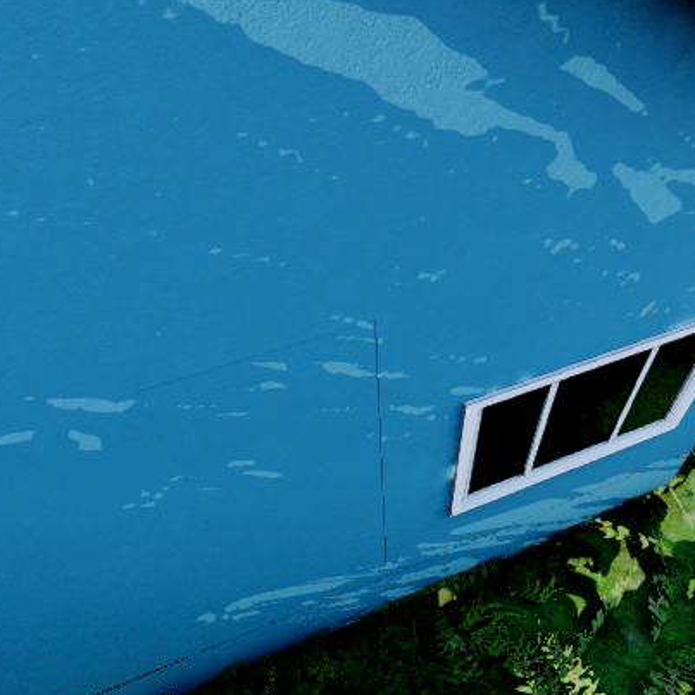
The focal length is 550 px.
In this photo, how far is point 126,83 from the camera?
4.49 feet

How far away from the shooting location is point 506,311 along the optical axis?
8.71 ft

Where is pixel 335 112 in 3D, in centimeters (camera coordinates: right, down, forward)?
(-4, -73, 161)

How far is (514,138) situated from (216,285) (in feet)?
3.93

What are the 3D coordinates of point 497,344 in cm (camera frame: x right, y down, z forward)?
(77, -4, 284)

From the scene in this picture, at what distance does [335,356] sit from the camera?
2475 mm

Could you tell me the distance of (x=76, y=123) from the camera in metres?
1.41

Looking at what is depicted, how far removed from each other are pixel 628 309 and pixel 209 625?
11.4ft

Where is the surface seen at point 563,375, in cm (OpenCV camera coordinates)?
(126, 14, 325)

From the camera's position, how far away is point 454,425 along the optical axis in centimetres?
330

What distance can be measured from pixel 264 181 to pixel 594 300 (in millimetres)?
1945

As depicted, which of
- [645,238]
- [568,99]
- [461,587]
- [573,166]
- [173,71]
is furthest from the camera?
[461,587]

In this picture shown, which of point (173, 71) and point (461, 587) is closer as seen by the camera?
point (173, 71)

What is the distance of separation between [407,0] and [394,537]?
3.60 metres

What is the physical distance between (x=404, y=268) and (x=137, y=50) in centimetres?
125

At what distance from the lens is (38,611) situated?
127 inches

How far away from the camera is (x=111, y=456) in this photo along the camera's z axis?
247 cm

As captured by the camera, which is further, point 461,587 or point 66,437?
point 461,587

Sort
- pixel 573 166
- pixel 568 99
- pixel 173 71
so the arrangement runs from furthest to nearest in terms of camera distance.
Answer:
pixel 573 166
pixel 568 99
pixel 173 71

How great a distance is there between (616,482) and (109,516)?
4.20 m

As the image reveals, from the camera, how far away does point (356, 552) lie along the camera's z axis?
415 cm

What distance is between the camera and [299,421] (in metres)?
2.75

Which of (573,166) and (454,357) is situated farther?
(454,357)
